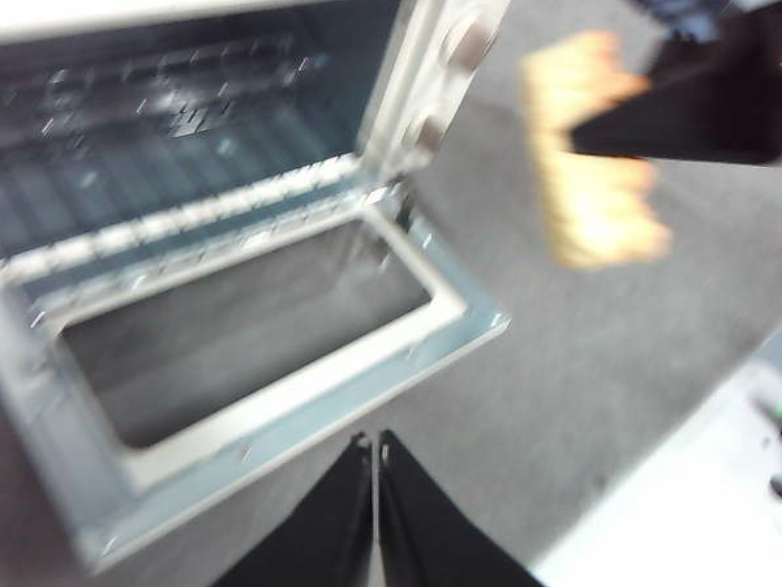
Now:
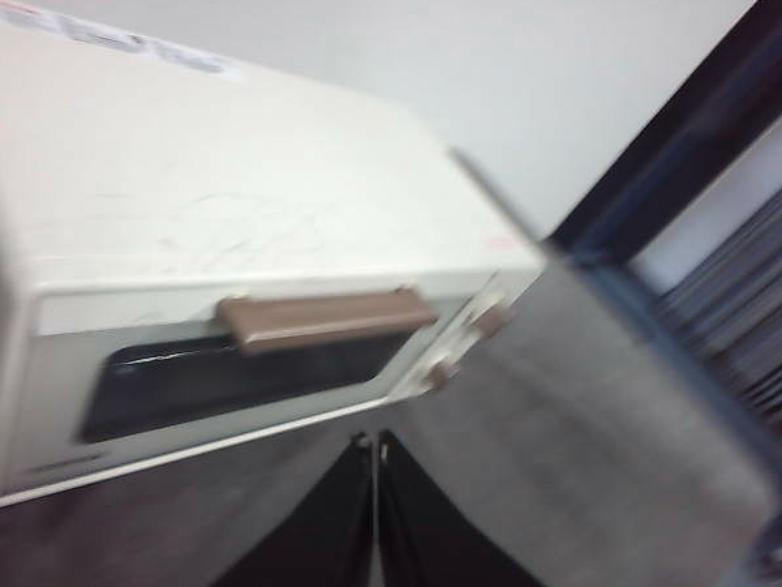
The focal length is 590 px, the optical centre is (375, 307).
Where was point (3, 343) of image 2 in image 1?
out of view
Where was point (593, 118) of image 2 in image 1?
out of view
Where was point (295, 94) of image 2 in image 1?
out of view
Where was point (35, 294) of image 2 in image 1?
out of view
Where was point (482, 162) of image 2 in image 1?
out of view
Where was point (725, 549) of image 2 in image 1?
out of view
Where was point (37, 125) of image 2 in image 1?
out of view
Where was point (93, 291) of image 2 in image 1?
out of view
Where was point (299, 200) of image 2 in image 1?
out of view
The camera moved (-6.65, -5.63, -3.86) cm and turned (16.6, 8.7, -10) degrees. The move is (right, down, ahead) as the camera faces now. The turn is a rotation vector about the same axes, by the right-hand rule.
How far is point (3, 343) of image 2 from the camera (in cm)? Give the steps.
In image 1: out of view, so can't triangulate
Depth by eye ≈ 23.4 cm
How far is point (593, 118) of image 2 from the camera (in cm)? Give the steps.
In image 1: out of view, so can't triangulate
Depth by eye ≈ 127.1 cm
